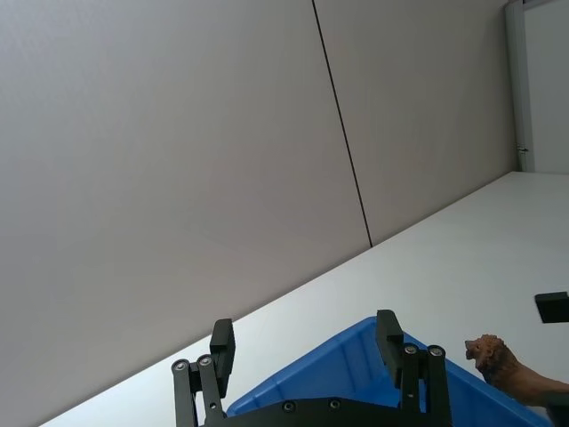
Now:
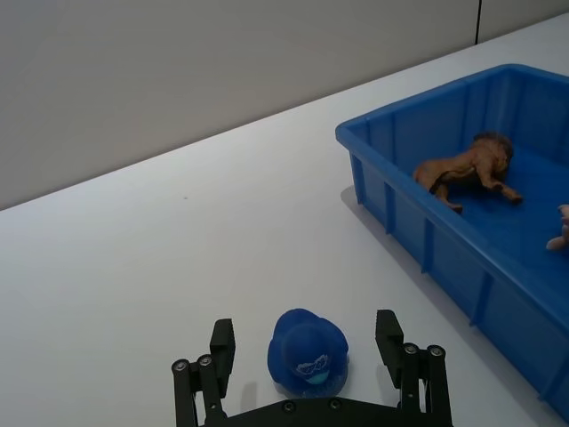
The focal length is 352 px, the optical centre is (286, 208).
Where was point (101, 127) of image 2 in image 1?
[15, 398]
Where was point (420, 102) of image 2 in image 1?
[301, 374]
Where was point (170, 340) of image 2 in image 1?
out of view
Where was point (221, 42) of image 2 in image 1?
[141, 294]
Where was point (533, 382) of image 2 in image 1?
out of view
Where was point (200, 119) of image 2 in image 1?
[124, 364]
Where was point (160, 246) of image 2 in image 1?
out of view
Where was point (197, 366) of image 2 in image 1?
on the gripper
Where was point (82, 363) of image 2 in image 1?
out of view
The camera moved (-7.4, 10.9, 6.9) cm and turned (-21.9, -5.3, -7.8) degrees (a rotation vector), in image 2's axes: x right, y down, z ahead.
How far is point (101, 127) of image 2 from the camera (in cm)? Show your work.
Same point in image 1: (15, 398)
Lens distortion: small
Corrected for the turn = (15, 398) rotated by (21.9, 5.3, 7.8) degrees = (75, 213)
Shift in y = 213 − 127 = 86 px
Pixels from centre = 213 − 208 = 5 px
Depth = (focal length × move down − pixels from centre × move ahead) ÷ shift = (352 × 10.9 − 5 × 6.9) ÷ 86 = (3836.8 − 34.5) ÷ 86 = 3802.3 ÷ 86 = 44.2 cm
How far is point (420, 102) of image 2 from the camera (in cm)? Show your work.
Same point in image 1: (301, 374)
Lens distortion: small
Corrected for the turn = (301, 374) rotated by (21.9, 5.3, 7.8) degrees = (319, 232)
Shift in y = 232 − 102 = 130 px
Pixels from centre = 232 − 208 = 24 px
Depth = (focal length × move down − pixels from centre × move ahead) ÷ shift = (352 × 10.9 − 24 × 6.9) ÷ 130 = (3836.8 − 165.6) ÷ 130 = 3671.2 ÷ 130 = 28.2 cm
